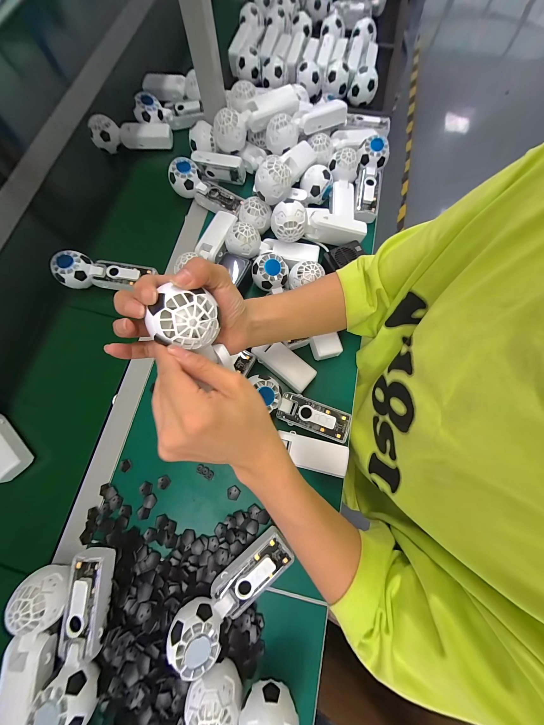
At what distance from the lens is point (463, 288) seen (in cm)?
21.6

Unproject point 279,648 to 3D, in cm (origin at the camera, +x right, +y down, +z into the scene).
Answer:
(1.0, 38.8, 32.0)

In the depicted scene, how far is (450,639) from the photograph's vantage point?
0.172m

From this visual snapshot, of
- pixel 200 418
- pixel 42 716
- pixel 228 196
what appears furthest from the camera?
pixel 228 196

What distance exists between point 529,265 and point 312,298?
0.667ft

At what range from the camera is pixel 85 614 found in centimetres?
29.1

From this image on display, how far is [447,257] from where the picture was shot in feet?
0.772

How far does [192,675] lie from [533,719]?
0.300m

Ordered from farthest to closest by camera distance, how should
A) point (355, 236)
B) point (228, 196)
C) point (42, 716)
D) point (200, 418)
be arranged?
point (228, 196), point (355, 236), point (42, 716), point (200, 418)

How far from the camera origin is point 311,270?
1.279 feet

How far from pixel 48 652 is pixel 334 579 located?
36.3 centimetres

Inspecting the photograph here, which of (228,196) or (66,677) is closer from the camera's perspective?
(66,677)

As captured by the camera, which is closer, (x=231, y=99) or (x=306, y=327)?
(x=306, y=327)

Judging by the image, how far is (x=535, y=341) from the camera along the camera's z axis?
0.513 ft

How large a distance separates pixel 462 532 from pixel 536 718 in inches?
3.38

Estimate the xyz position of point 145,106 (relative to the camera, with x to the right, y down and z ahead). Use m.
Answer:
(-0.280, -0.568, 0.523)

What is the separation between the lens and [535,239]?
174 mm

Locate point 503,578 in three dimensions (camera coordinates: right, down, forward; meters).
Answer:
(0.156, 0.145, 0.159)

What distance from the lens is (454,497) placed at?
0.663 ft

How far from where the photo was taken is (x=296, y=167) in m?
0.444

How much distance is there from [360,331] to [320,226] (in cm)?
19.8

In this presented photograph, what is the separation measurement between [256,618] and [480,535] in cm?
30.9
